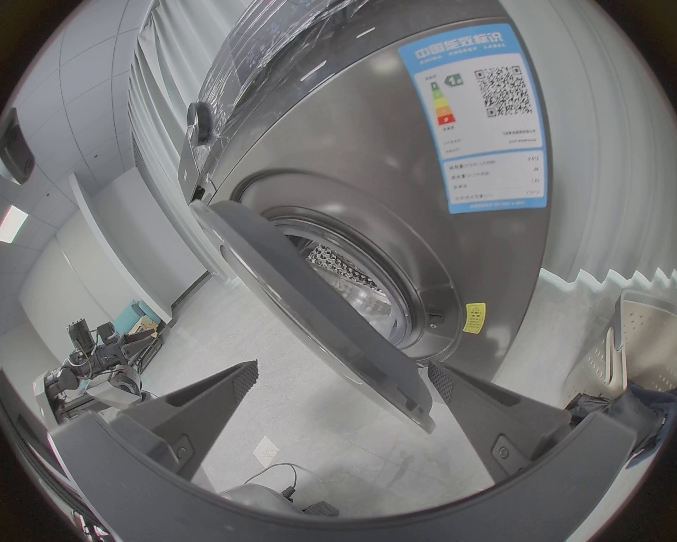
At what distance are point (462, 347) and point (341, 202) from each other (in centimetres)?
22.7

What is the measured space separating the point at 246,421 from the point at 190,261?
2738 mm

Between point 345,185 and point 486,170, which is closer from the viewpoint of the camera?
point 486,170

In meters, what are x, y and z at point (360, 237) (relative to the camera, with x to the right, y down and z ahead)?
(0.022, -0.033, 0.182)

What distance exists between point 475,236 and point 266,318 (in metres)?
1.326

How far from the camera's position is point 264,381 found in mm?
797

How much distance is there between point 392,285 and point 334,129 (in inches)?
6.39

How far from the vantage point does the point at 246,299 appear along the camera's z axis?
157.5 cm

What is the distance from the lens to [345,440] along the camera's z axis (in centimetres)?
46.8

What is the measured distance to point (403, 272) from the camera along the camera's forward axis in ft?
0.595

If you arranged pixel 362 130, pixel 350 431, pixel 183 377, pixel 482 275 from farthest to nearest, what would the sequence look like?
1. pixel 183 377
2. pixel 350 431
3. pixel 482 275
4. pixel 362 130

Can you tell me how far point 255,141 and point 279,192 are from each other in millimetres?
60

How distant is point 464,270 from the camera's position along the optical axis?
0.133 metres

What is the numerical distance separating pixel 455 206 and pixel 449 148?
38 mm

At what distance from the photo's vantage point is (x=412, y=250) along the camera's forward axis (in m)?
0.153

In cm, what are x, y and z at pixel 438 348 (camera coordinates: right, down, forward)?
(14.5, 11.3, 23.4)

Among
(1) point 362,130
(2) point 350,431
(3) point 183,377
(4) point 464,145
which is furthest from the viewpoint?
(3) point 183,377

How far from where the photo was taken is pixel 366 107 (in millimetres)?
90

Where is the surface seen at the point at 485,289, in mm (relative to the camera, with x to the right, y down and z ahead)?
(126, 16, 131)

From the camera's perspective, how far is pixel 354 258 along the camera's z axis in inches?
8.06

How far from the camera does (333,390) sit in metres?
0.636

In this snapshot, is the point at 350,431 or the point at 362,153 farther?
the point at 350,431

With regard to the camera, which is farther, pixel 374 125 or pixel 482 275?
pixel 482 275
